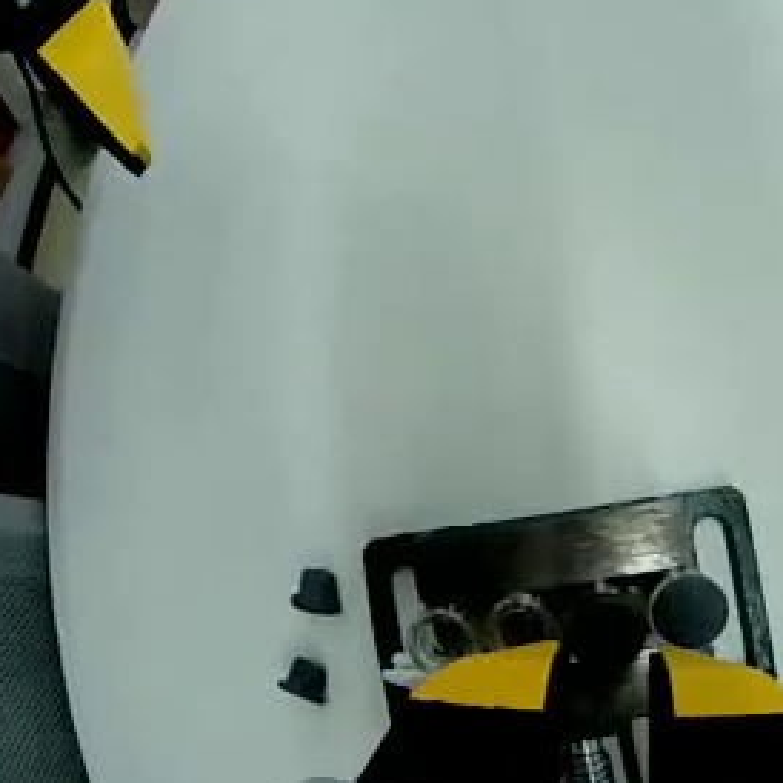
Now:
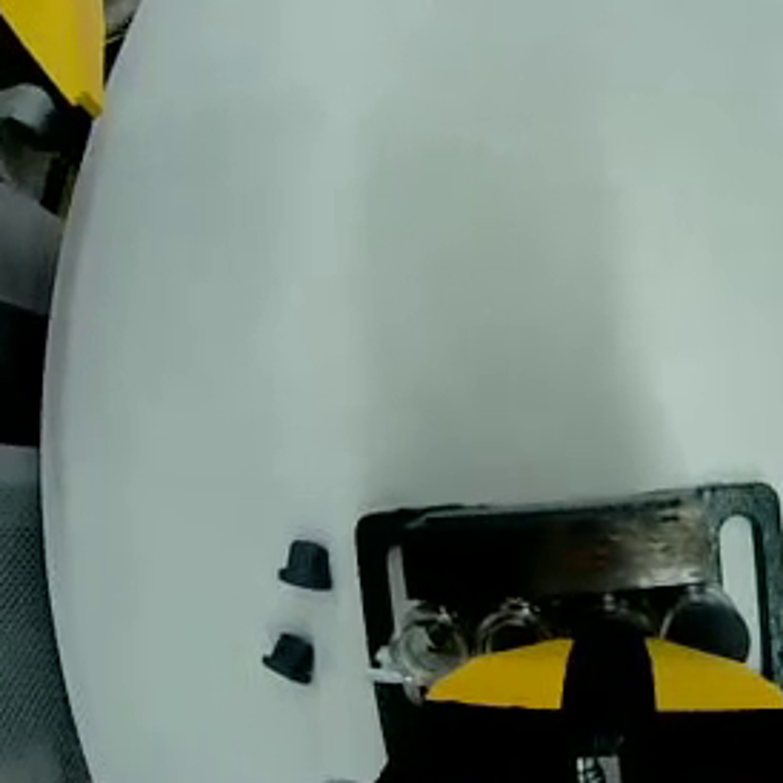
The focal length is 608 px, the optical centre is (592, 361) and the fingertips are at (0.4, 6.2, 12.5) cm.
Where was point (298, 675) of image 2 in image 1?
[313, 696]
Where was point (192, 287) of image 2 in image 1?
[192, 333]
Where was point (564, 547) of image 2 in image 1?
[554, 545]
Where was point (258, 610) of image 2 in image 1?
[272, 636]
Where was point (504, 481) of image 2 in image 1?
[487, 501]
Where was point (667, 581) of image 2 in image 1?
[650, 567]
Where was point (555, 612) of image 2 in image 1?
[554, 599]
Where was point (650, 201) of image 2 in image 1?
[606, 243]
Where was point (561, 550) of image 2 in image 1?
[551, 547]
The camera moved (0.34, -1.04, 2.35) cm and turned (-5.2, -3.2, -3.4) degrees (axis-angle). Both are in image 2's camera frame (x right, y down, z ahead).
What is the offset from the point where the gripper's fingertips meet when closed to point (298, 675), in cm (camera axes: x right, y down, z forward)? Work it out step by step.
Match in image 1: (313, 696)
Lens distortion: large, but it has little effect on this depth
Corrected for the turn = (313, 696) rotated by (5.2, 3.2, 3.4) degrees = (347, 606)
Parallax in y = 606 - 675 = -69 px
Pixels from centre = 606 - 361 = 245 px
Depth = (focal length * move down - pixels from centre * move ahead) / parallax = (608 * (-1.04) - 245 * 2.35) / (-69) = (-632.32 - 575.75) / (-69) = -1208.07 / (-69) = 17.5 cm
Right of the camera: about -10.4 cm
Down from the camera: about 11.0 cm
Offset = (right, down, depth) - fingertips = (-10.4, 11.0, 17.5) - (0.4, 6.2, 12.5) = (-10.8, 4.8, 5.0) cm
Between the fingers? no
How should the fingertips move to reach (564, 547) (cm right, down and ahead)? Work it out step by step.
Match in image 1: (554, 545)
Lens distortion: small
Corrected for the turn = (554, 545) rotated by (5.2, 3.2, 3.4) degrees = (580, 484)
Parallax in y = 484 - 547 = -63 px
Pixels from centre = 484 - 361 = 123 px
Depth = (focal length * move down - pixels from centre * move ahead) / parallax = (608 * (-1.04) - 123 * 2.35) / (-63) = (-632.32 - 289.05) / (-63) = -921.37 / (-63) = 14.6 cm
Right of the camera = (x - centre x) * depth / focal length = (564 - 592) * 14.6 / 608 = -0.7 cm
Down from the camera = (y - centre y) * depth / focal length = (547 - 361) * 14.6 / 608 = 4.5 cm
Offset = (right, down, depth) - fingertips = (-0.7, 4.5, 14.6) - (0.4, 6.2, 12.5) = (-1.1, -1.7, 2.1) cm
Between the fingers? no
